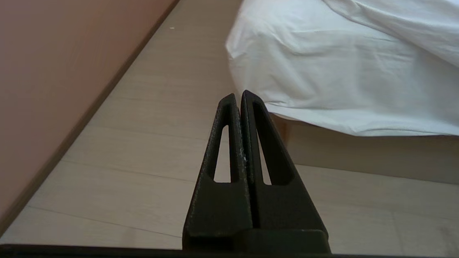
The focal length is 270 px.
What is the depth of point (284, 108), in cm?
73.8
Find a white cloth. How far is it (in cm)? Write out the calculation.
Location: (345, 79)
Opposite edges: (240, 9), (436, 134)
Span in pixels = √((436 − 240)² + (134 − 9)²) = 232 px
Physical span ≈ 56.9 cm
Depth = focal length × physical span / span in pixels = 270 × 56.9 / 232 = 66.2 cm
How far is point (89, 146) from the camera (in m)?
1.118
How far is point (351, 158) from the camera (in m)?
0.914
